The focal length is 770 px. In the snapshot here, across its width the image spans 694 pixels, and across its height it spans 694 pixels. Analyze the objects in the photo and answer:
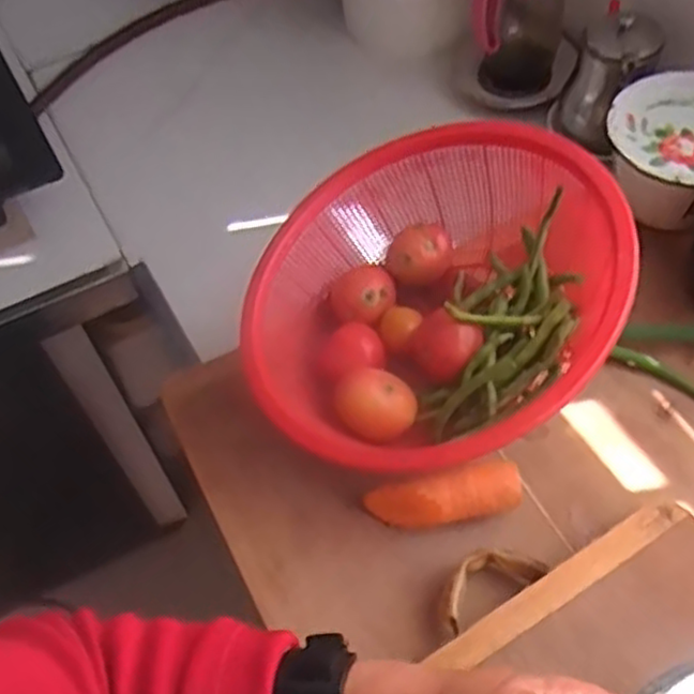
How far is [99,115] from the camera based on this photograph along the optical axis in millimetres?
1058

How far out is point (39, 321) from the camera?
0.846 meters

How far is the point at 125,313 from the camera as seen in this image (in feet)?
3.290

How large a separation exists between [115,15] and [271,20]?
0.347m

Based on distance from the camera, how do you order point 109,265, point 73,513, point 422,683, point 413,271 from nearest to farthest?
point 422,683
point 413,271
point 109,265
point 73,513

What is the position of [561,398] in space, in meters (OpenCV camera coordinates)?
(0.132, 0.033, 0.475)

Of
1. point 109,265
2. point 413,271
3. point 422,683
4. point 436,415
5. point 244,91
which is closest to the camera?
point 422,683

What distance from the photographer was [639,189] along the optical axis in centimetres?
77.0

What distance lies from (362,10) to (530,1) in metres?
0.281

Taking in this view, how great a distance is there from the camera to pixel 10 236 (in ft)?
2.854

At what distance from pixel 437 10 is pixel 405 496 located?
27.33 inches

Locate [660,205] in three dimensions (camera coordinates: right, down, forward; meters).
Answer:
(0.297, -0.132, 0.757)

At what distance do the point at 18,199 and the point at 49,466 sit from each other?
561mm

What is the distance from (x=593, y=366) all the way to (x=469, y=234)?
0.258 m

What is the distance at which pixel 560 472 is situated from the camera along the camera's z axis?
64.0 cm

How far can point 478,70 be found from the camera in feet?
3.244

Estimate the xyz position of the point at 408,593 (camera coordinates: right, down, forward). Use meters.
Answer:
(0.048, 0.191, 0.580)

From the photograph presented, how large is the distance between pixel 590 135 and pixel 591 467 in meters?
0.426

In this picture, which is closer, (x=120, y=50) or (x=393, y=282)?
(x=393, y=282)

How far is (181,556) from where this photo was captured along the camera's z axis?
138.8 centimetres

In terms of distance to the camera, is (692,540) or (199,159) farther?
(199,159)

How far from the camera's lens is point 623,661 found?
50.3cm

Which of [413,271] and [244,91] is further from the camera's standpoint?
[244,91]
